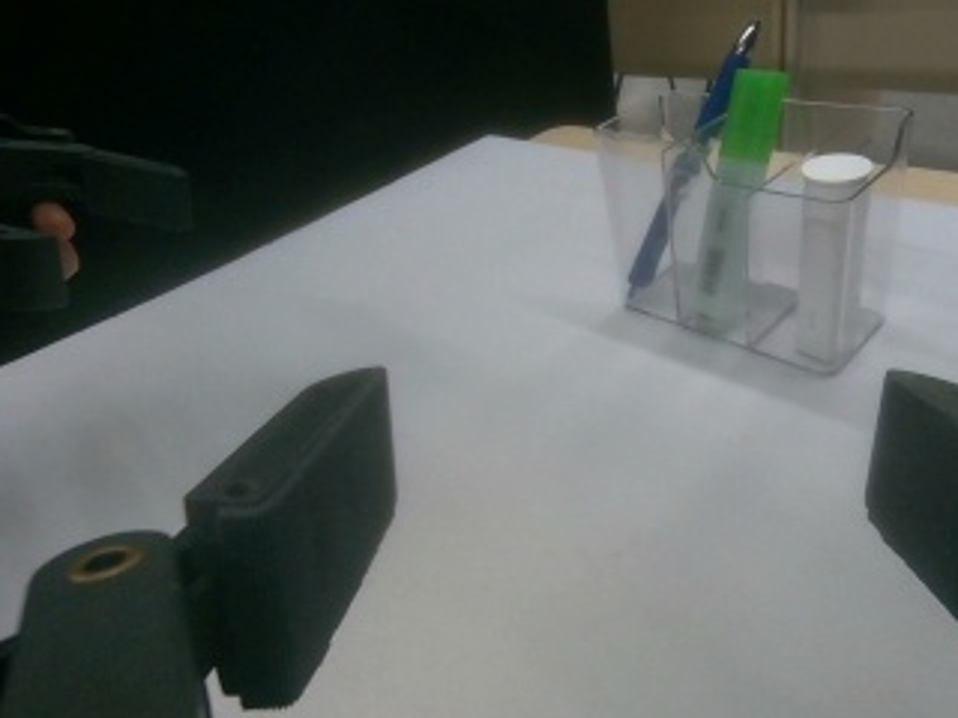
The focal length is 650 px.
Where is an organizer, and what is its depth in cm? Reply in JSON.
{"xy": [755, 261], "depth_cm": 28.4}
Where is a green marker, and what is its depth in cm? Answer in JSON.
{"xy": [755, 115], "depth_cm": 29.5}
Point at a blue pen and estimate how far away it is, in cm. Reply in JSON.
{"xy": [740, 52], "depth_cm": 29.9}
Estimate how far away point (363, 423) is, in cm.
8.0
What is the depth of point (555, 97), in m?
1.402
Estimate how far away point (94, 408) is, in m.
0.379
